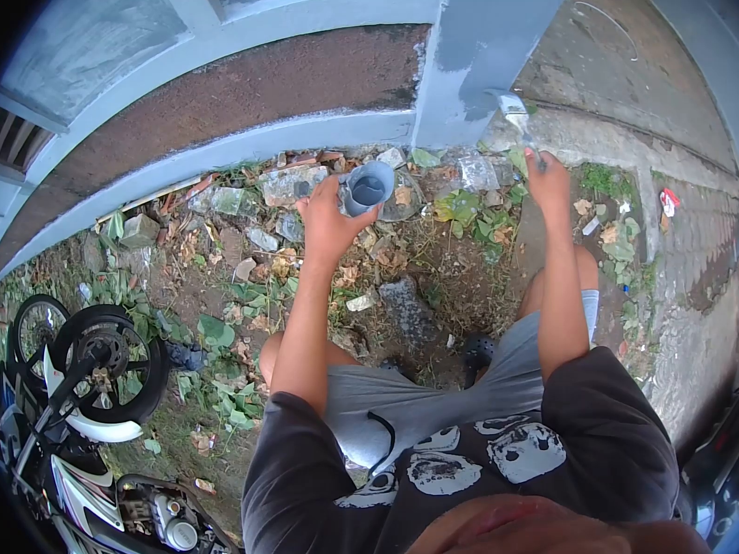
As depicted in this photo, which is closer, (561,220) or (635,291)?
(561,220)

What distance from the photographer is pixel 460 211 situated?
2.619 feet

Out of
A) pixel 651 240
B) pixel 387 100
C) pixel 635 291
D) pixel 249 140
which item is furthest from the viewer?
pixel 635 291

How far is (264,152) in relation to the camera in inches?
28.56

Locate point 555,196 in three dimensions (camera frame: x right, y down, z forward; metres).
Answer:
(0.283, -0.124, 0.359)

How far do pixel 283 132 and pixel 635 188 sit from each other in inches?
51.70

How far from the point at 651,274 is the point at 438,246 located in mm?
1022

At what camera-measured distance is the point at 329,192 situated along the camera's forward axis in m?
0.405

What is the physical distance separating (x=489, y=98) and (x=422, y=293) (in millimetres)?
578

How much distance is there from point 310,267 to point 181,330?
2.696ft

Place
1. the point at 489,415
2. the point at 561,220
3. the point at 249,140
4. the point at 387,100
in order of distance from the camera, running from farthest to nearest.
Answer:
the point at 249,140 > the point at 387,100 > the point at 489,415 > the point at 561,220

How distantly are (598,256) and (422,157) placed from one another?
30.87 inches

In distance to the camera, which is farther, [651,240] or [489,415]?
[651,240]

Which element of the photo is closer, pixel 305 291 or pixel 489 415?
pixel 305 291

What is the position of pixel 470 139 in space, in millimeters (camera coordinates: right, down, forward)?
(270, -377, 683)

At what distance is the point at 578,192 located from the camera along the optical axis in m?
0.810

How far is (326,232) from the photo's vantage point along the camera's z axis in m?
0.404

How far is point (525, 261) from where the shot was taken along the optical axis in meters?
0.822

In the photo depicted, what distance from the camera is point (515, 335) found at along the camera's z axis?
0.537 m

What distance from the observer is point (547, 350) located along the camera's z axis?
0.378 m

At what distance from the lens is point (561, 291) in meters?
0.360

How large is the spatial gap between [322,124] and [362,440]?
71.4 centimetres

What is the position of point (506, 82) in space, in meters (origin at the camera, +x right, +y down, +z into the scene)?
(0.260, -0.388, 0.421)
